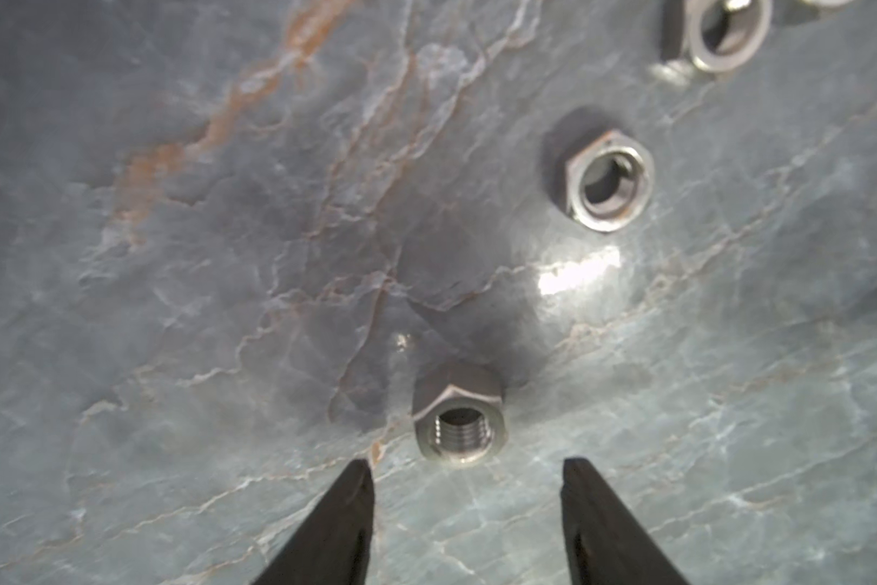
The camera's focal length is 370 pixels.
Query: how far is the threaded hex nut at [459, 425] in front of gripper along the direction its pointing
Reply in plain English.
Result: I'd say 1.4 centimeters.
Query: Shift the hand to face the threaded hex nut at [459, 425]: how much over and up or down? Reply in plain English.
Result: Correction is 0.1 centimeters left and 0.2 centimeters up.
